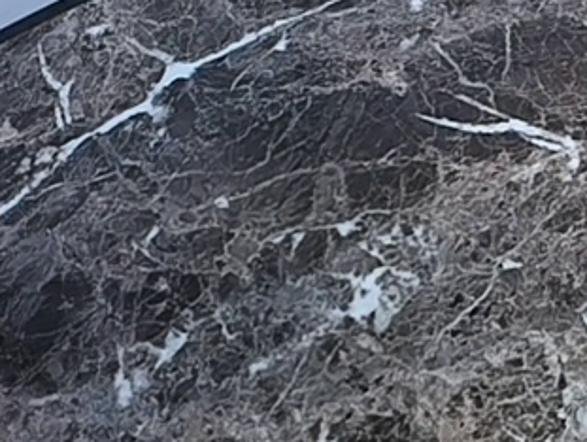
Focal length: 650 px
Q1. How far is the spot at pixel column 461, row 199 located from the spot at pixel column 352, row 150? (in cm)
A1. Around 5.7cm

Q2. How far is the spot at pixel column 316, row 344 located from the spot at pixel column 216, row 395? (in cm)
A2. Around 4.9cm

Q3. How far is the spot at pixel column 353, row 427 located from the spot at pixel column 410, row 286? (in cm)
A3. Around 6.6cm

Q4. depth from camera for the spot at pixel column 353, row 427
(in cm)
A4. Around 25.9cm

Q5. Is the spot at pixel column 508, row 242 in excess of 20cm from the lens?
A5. Yes

